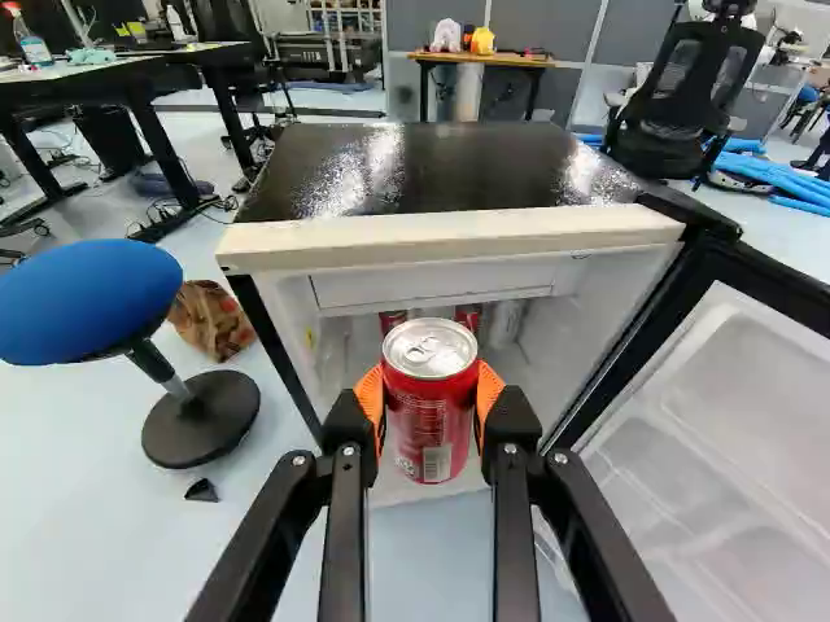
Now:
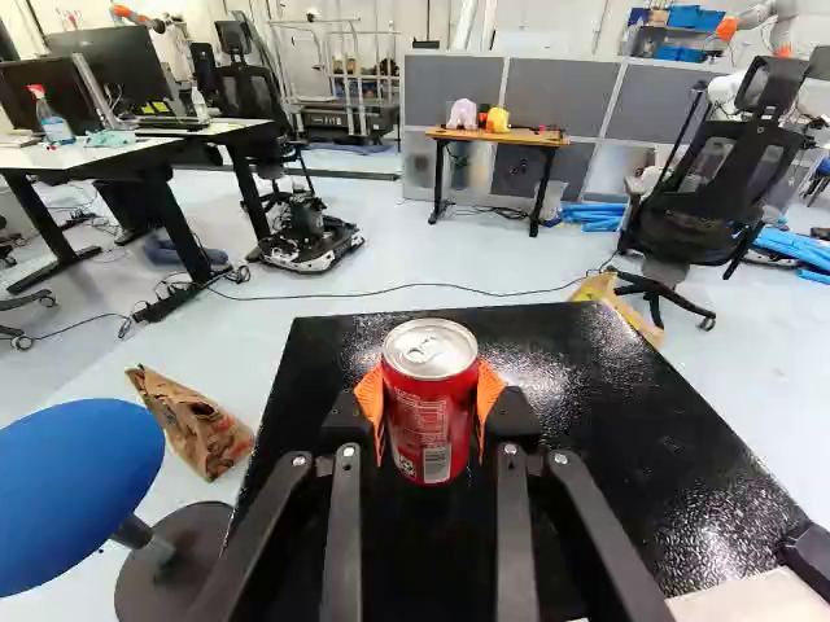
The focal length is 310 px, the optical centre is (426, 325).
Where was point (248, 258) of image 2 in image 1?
[234, 189]
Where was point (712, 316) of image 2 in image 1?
hidden
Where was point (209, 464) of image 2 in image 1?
[218, 344]
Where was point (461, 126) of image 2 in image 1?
[445, 48]
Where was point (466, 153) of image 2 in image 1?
[451, 80]
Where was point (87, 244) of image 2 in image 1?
[73, 180]
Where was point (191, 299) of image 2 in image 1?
[182, 225]
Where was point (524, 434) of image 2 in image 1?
on the gripper
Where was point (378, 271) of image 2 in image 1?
hidden
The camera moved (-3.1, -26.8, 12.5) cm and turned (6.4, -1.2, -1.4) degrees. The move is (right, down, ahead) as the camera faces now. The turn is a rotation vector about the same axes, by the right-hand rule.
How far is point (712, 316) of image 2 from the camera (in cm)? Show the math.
Same point in image 1: hidden, so can't triangulate
Estimated depth ≈ 166.3 cm
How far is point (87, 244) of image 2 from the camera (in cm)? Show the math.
Same point in image 1: (73, 180)
Lens distortion: too large to triangulate
Estimated depth ≈ 231.9 cm
